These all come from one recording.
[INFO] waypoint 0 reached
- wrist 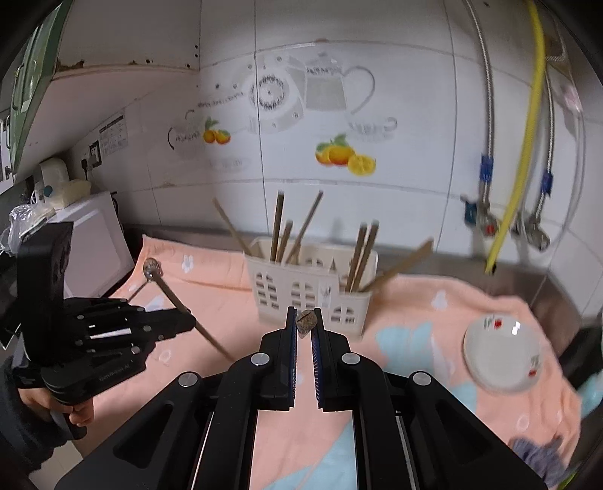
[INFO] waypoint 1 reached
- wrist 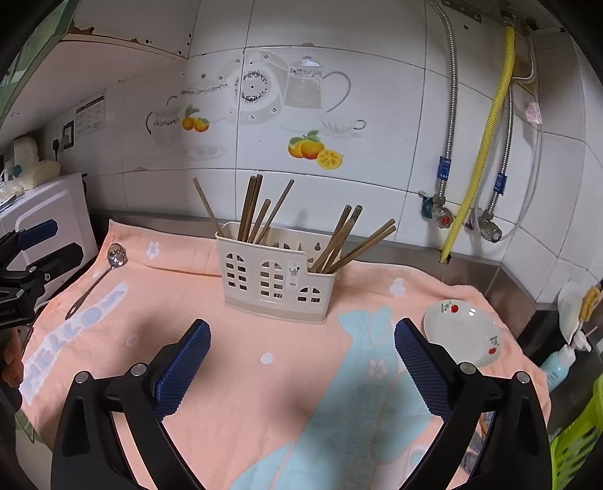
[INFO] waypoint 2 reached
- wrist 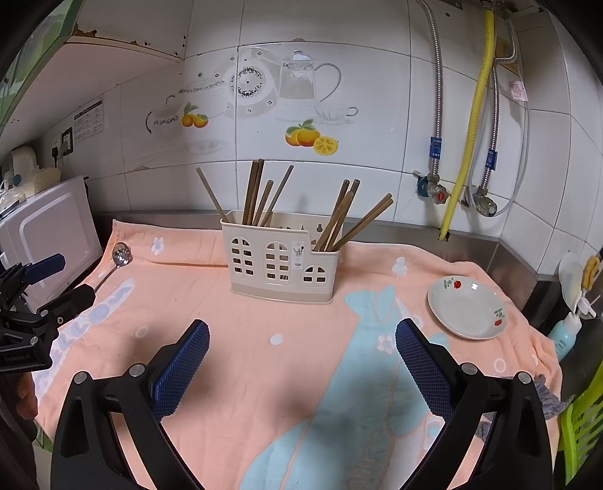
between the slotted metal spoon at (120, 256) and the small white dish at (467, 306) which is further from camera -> slotted metal spoon
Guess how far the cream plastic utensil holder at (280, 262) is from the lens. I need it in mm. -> 372
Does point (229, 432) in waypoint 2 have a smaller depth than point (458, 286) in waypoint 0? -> Yes
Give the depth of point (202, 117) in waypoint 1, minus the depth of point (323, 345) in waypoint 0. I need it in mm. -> 274
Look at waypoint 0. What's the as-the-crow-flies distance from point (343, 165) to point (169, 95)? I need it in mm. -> 405
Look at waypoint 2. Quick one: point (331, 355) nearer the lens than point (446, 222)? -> Yes
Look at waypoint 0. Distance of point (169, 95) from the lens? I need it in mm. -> 350
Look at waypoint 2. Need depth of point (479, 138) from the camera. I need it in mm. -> 317
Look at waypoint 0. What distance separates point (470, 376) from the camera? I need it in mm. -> 265
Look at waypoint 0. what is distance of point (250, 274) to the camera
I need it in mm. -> 359
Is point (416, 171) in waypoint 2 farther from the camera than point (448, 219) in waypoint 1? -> Yes
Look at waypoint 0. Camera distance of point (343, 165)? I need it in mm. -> 356
